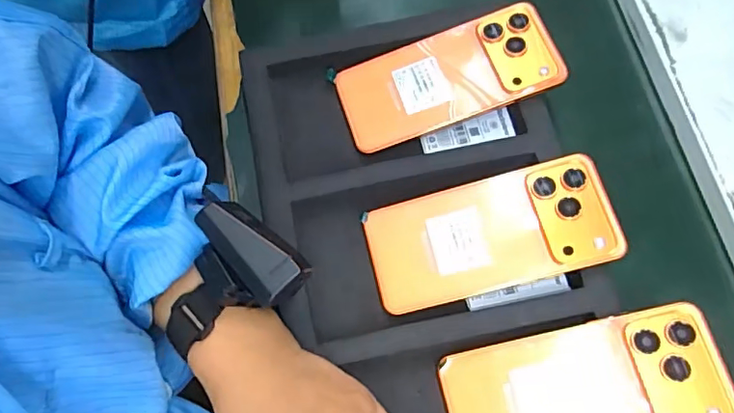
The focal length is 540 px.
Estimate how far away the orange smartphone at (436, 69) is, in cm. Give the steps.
Edge pixels: (345, 116), (552, 38)
Physical span across the view ≈ 16.8 cm
Span in the image = √((552 − 345)² + (116 − 38)²) = 221 px
Distance from the camera = focal length × physical span ÷ span in the image = 540 × 16.8 ÷ 221 = 41.0 cm
